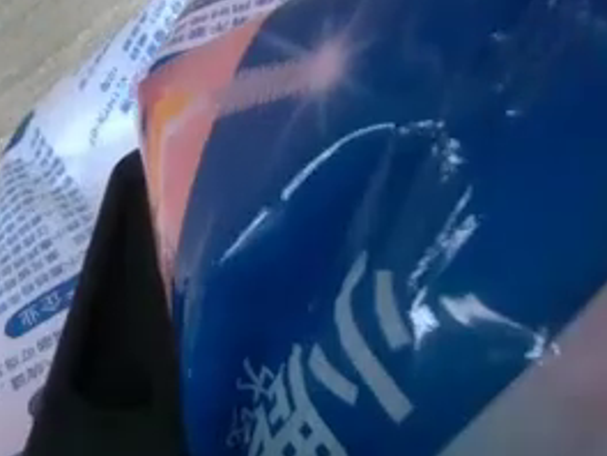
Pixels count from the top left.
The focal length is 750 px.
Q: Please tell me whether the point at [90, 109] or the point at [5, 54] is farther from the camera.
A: the point at [5, 54]
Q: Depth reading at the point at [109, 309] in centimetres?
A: 8.5 cm
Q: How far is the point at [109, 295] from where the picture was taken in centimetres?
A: 8.6 cm
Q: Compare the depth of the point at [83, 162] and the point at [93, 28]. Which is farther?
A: the point at [93, 28]
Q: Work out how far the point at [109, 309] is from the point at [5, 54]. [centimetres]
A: 11.7 cm
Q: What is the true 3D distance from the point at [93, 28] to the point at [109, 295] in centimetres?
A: 10.9 cm
